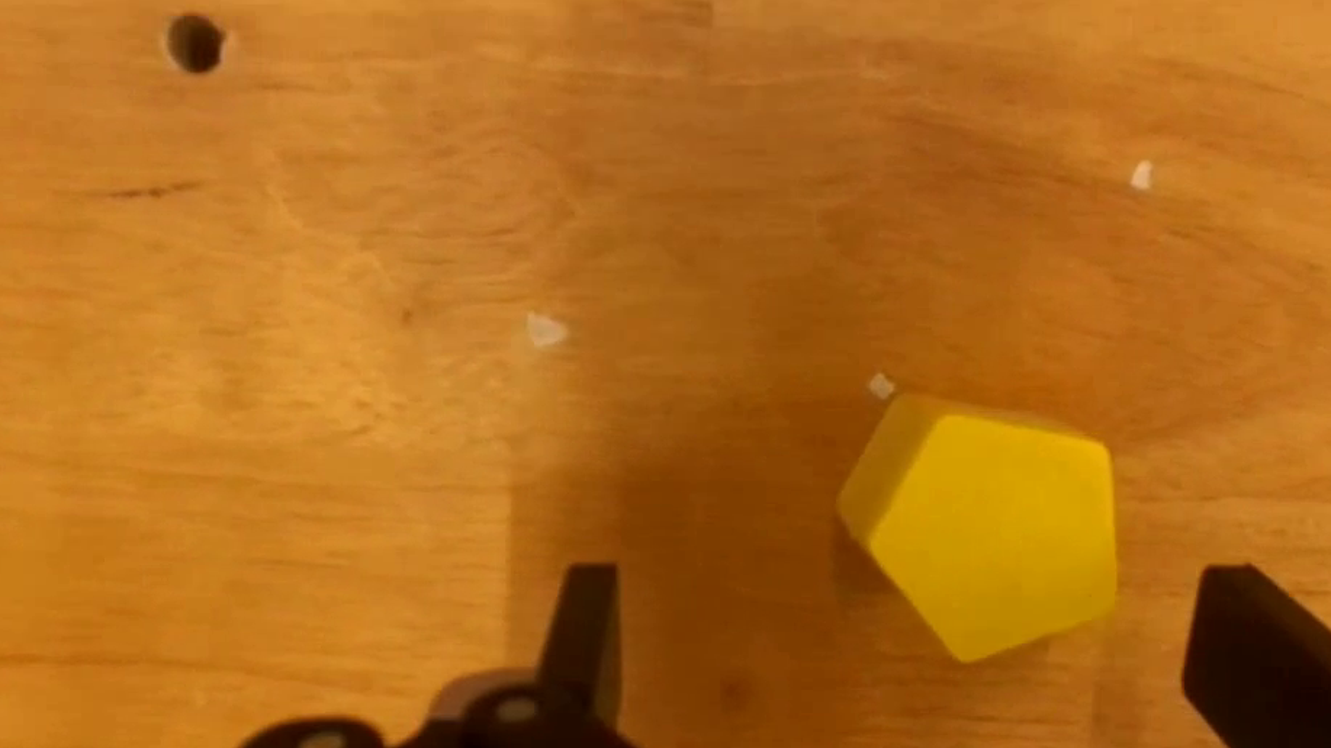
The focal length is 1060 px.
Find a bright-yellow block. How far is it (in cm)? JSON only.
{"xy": [974, 506], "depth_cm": 15.7}
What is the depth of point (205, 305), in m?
0.191
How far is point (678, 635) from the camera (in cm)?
20.3
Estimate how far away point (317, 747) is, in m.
0.103
